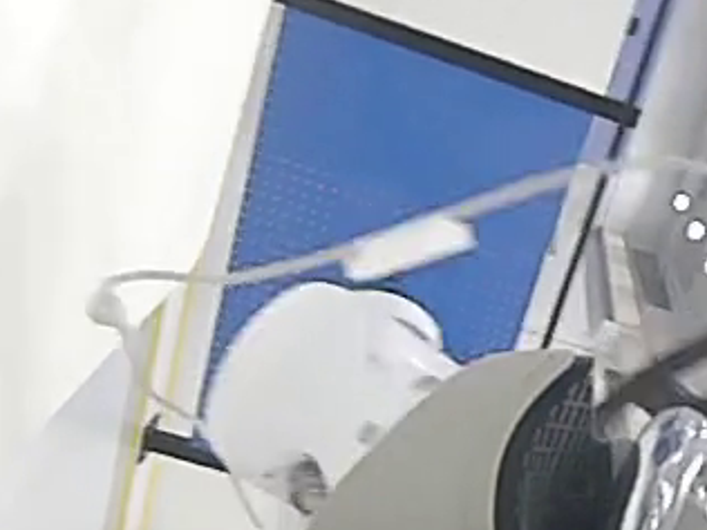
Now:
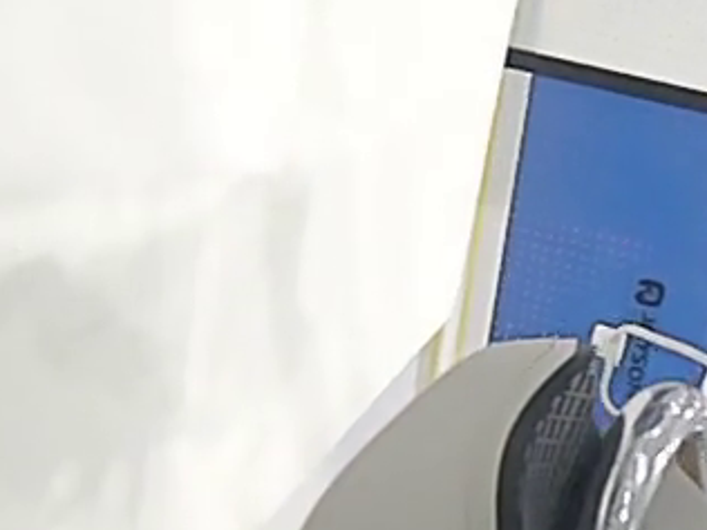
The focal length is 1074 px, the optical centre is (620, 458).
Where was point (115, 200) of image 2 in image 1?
out of view
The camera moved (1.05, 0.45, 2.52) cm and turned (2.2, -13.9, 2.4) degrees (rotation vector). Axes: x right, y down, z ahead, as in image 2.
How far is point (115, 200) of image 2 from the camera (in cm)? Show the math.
Match in image 1: out of view, so can't triangulate
Depth ≈ 29.7 cm
